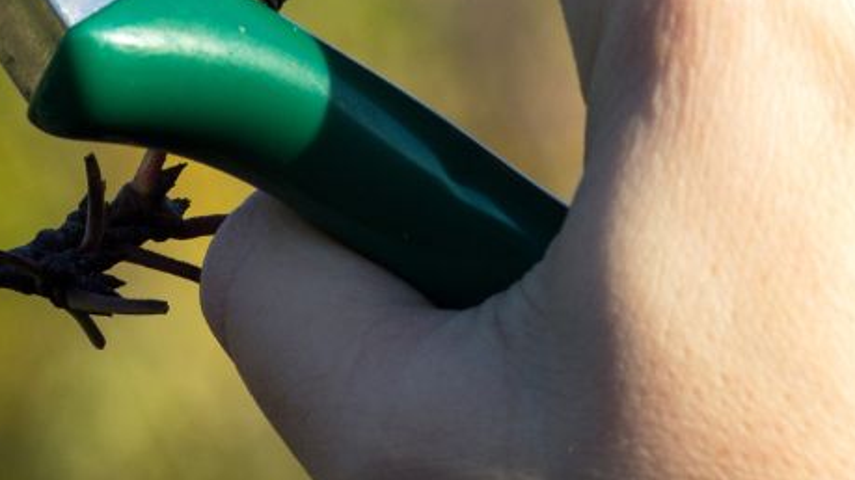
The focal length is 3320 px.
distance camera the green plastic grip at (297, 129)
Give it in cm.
~36 cm

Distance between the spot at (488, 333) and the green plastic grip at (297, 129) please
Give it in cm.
~4 cm

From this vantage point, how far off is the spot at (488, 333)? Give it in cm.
~34 cm

